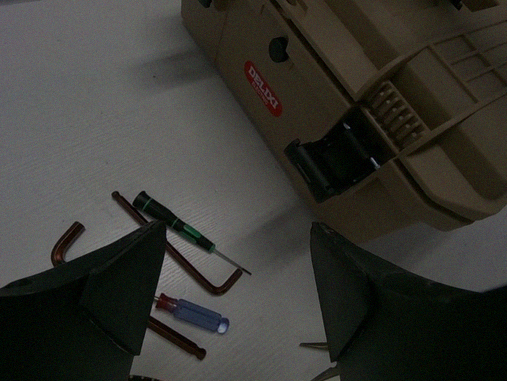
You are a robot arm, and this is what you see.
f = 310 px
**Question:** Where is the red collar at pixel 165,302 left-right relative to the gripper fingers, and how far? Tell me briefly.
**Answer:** 0.073m to the left, approximately.

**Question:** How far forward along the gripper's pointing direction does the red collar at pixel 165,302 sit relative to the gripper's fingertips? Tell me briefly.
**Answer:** 0.025m.

